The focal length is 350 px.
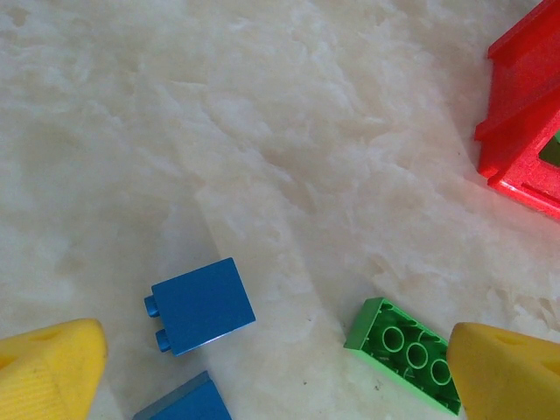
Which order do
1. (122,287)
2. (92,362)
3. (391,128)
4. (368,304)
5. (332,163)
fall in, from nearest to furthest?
(92,362), (122,287), (368,304), (332,163), (391,128)

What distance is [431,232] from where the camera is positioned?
0.763 ft

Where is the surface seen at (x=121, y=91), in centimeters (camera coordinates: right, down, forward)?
(-9.3, -7.4, 20.7)

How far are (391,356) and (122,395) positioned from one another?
0.452 feet

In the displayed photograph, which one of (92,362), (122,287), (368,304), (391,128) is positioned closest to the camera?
(92,362)

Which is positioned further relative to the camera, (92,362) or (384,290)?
(384,290)

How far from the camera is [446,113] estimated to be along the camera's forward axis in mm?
269

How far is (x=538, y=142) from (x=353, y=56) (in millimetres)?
138

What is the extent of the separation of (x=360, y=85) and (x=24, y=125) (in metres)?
0.219

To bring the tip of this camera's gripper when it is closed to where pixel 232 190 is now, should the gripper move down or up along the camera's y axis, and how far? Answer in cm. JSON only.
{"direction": "up", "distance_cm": 4.8}

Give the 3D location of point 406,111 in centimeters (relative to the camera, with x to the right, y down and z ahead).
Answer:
(10.0, -7.7, 25.9)

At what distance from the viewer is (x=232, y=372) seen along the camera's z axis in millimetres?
177

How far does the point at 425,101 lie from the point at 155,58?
0.201 metres

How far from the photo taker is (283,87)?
0.781ft

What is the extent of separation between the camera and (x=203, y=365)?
0.174 meters

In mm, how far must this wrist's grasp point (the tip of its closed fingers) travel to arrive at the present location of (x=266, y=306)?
99

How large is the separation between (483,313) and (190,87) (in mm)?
241

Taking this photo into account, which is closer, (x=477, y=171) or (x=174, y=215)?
(x=174, y=215)

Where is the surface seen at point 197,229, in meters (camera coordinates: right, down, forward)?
(-0.043, 0.009, 0.194)

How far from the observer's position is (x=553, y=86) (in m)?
0.203

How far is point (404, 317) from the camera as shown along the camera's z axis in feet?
0.613

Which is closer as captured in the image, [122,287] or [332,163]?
[122,287]

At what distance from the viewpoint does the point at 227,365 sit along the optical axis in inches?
6.97

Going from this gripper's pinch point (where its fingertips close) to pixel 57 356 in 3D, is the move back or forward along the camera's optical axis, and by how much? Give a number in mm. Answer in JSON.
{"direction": "back", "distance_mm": 19}

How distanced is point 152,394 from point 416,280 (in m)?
0.165

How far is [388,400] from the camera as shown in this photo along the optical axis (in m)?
0.192

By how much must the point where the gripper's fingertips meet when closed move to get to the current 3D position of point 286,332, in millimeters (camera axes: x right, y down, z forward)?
(6, 32, 96)
